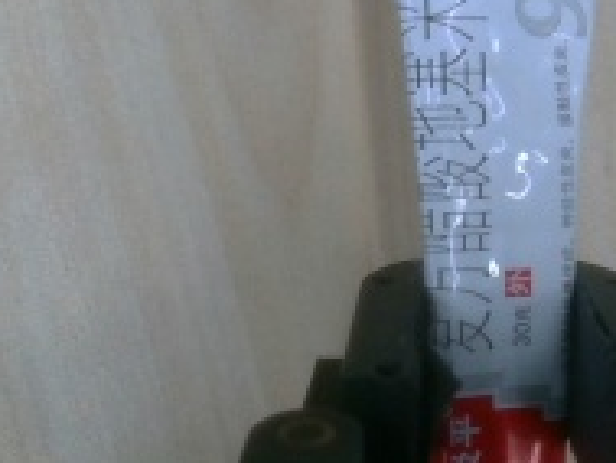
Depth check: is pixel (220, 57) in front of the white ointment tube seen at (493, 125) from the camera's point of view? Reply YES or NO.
NO
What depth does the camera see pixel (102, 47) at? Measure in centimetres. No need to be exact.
11 centimetres
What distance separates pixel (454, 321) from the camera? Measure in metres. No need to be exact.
0.08 metres
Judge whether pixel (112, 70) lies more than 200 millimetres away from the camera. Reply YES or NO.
NO
